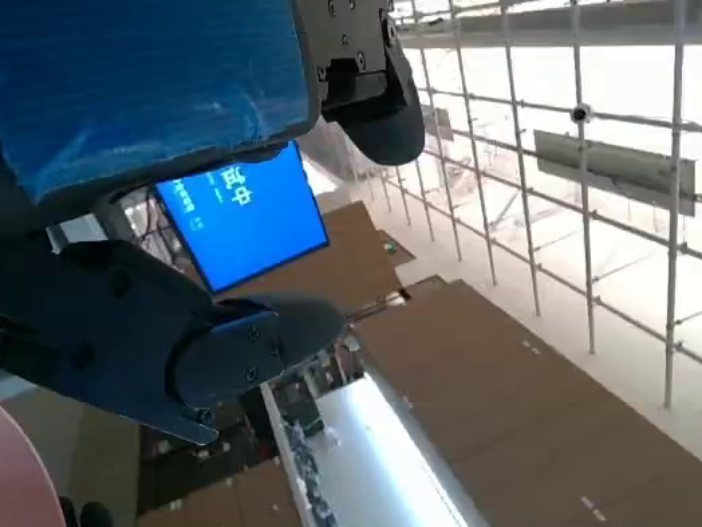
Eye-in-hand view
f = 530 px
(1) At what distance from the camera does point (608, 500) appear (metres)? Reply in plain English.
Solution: 2.36 m from the camera.
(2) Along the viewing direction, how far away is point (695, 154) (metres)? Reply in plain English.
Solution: Roughly 2.73 m from the viewpoint.
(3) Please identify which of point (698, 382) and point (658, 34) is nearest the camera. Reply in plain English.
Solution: Point (658, 34).
